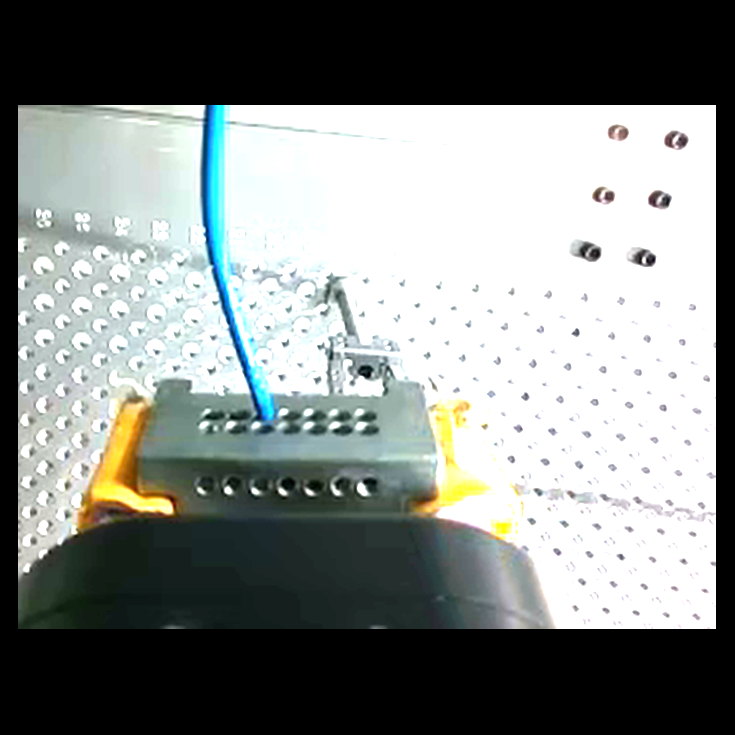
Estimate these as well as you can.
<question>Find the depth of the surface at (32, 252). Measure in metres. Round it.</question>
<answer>About 0.44m.</answer>
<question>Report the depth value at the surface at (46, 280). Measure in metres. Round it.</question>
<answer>About 0.45m.</answer>
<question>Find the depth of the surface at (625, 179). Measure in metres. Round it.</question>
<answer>About 0.46m.</answer>
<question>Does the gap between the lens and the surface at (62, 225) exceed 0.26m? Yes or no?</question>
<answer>Yes.</answer>
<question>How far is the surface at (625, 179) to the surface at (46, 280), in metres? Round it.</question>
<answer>About 0.32m.</answer>
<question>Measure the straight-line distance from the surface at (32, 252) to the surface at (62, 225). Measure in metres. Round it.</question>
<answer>About 0.02m.</answer>
